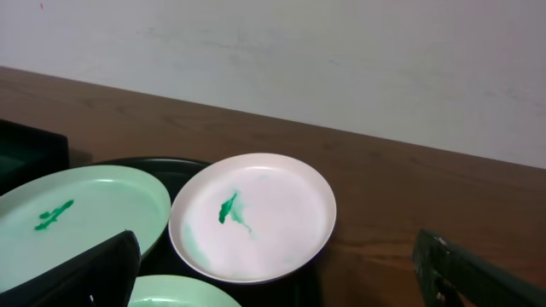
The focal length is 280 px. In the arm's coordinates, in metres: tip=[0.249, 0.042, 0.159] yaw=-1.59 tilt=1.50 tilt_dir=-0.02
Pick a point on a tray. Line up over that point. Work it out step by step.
Tray: pixel (293, 291)
Spot straight below the gripper: below the image
Error right in the image ≈ 0.034 m
Error up in the image ≈ 0.100 m
Image right, in the arm's axes = (cos(yaw), sin(yaw)) = (cos(-1.59), sin(-1.59)) = (-0.019, -1.000)
Image up, in the arm's axes = (-sin(yaw), cos(yaw)) = (1.000, -0.019)
Move = error right × image right + error up × image up = 0.034 × (-0.019, -1.000) + 0.100 × (1.000, -0.019) = (0.099, -0.036) m
Target = tip + move = (0.249, 0.042) + (0.099, -0.036) = (0.348, 0.006) m
Distance to move = √(0.099² + (-0.036)²) = 0.105 m
Lined up to begin with (within 0.02 m)? 0.105 ≥ 0.02, so no
